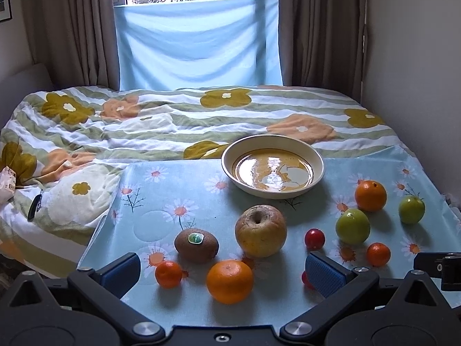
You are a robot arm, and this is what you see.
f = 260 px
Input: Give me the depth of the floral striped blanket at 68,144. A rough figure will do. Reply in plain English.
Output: Around 1.03 m.
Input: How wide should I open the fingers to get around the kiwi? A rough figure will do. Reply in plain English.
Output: 0.06 m, roughly.
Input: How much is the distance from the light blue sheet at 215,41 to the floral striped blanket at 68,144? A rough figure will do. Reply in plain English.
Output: Approximately 1.14 m.
